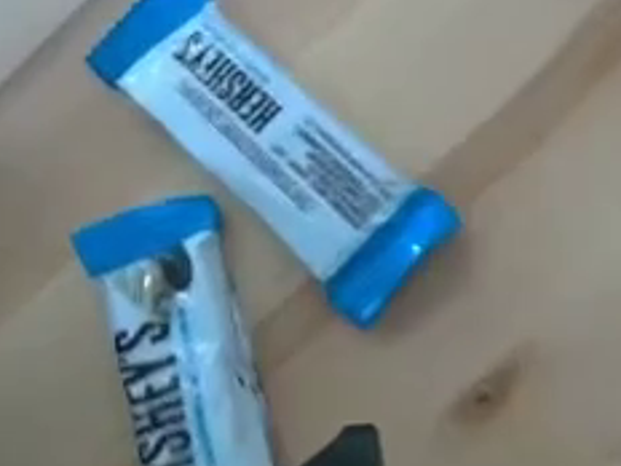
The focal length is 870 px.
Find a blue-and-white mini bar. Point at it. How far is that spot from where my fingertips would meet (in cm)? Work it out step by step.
Where the fingertips would meet: pixel (511, 462), depth ≈ 11.0 cm
Blue-and-white mini bar: pixel (188, 395), depth ≈ 19.1 cm
Forward = object depth - fingertip depth = 19.1 - 11.0 = 8.1 cm
Right of the fingertips ≈ -6.3 cm
Down from the fingertips ≈ 0.0 cm
Straight-line distance = √(forward² + right² + down²) = √(8.1² + (-6.3)² + 0.0²) = 10.3 cm
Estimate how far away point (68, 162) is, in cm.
21.5
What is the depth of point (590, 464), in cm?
18.6
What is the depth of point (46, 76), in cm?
21.9
